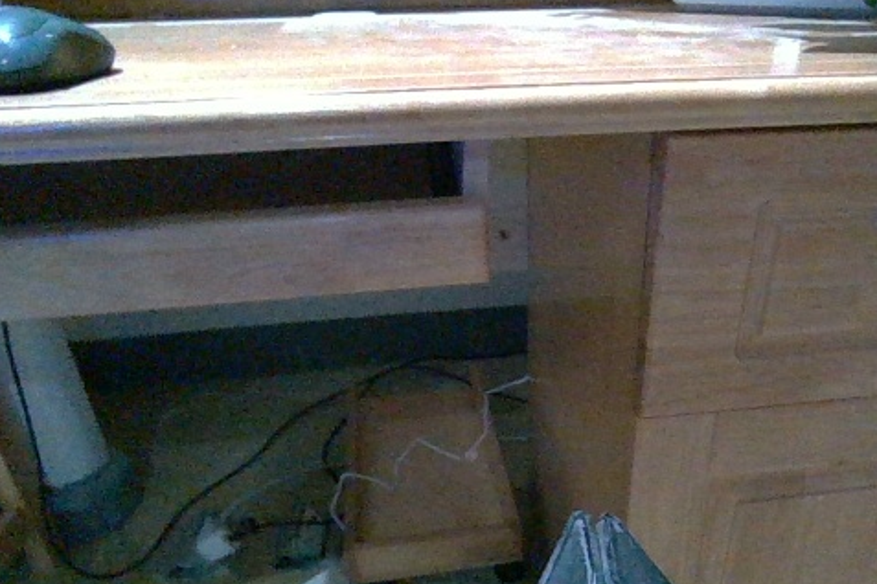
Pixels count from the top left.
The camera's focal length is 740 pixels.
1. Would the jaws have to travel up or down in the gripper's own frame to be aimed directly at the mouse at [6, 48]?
up
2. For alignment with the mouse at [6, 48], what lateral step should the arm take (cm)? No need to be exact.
left 27 centimeters
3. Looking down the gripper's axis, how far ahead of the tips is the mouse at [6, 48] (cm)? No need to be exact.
approximately 32 centimeters
